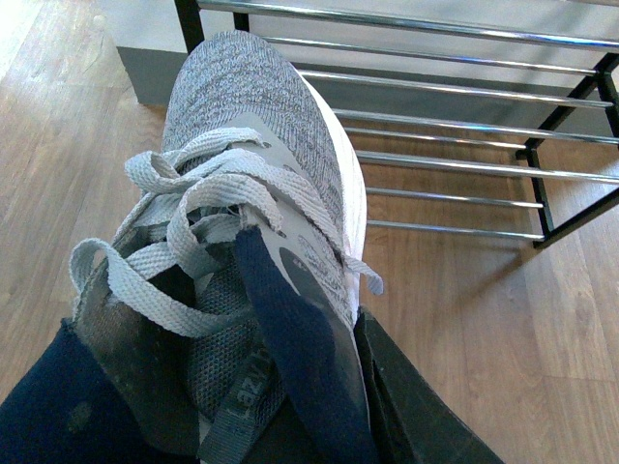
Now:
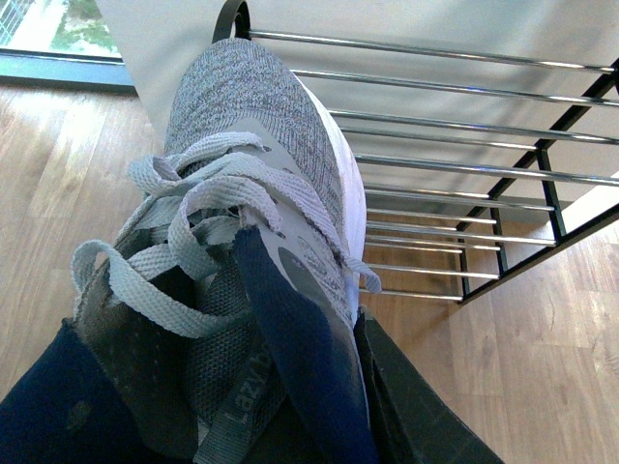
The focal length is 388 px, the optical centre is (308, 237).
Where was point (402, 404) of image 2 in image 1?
on the gripper
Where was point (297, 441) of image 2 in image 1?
on the gripper
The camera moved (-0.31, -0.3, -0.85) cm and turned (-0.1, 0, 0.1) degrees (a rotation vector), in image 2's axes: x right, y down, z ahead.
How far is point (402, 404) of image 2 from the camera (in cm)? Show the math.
Match in image 1: it moves with the camera, so can't triangulate
Depth ≈ 6.5 cm
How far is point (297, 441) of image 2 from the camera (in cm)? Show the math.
Match in image 1: it moves with the camera, so can't triangulate
Depth ≈ 5.9 cm
